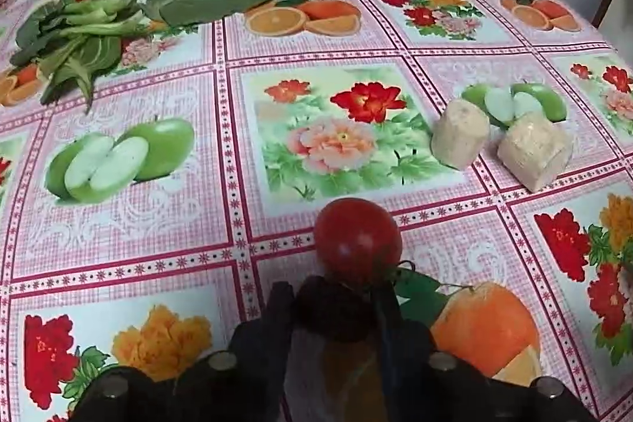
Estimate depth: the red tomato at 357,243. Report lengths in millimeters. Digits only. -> 116
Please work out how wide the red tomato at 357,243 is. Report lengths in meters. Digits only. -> 0.030
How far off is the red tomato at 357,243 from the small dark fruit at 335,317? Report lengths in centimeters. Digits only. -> 2.5
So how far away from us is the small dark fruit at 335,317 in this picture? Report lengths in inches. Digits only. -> 4.4
